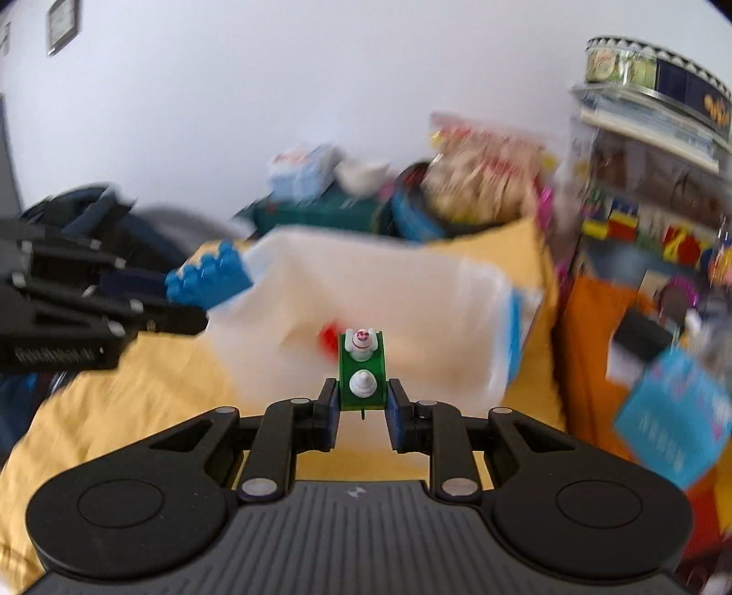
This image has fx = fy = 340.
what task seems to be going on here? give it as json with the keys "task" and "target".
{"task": "sorting toy bricks into or out of a bin", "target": "toy bricks"}
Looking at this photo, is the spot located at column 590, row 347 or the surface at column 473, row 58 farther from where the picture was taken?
the surface at column 473, row 58
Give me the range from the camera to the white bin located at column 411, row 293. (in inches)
~14.1 inches
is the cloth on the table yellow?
yes, the table is covered with a yellow cloth.
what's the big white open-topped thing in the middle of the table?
it's a white plastic bin.
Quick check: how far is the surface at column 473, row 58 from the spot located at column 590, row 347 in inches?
~22.8 inches
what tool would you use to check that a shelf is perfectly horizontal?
a spirit level
